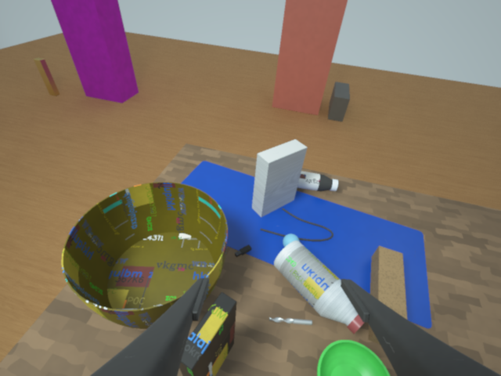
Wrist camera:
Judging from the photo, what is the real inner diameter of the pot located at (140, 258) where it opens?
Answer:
approximately 23.0 centimetres
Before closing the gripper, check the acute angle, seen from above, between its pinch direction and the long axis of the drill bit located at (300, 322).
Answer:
approximately 3 degrees
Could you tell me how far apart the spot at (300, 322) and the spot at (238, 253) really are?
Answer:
approximately 16.3 centimetres
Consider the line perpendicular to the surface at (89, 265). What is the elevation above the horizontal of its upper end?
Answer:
approximately 12 degrees
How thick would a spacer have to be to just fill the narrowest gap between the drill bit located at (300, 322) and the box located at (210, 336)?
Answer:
approximately 6.7 centimetres
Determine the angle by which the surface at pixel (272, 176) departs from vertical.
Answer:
approximately 0 degrees
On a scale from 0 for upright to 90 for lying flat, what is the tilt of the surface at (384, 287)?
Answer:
approximately 90 degrees
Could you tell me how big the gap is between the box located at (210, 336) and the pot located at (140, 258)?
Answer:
approximately 3.8 centimetres
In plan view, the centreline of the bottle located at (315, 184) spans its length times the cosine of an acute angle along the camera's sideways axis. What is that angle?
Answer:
approximately 11 degrees
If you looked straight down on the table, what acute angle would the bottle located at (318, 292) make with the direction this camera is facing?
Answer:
approximately 42 degrees
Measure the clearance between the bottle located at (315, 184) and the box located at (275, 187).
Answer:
approximately 1.7 centimetres
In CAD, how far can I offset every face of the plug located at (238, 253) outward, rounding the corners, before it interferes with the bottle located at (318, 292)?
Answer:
approximately 6.1 centimetres
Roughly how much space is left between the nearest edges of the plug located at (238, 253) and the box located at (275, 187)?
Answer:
approximately 8.6 centimetres
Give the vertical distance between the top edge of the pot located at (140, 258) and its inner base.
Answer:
approximately 11.9 centimetres
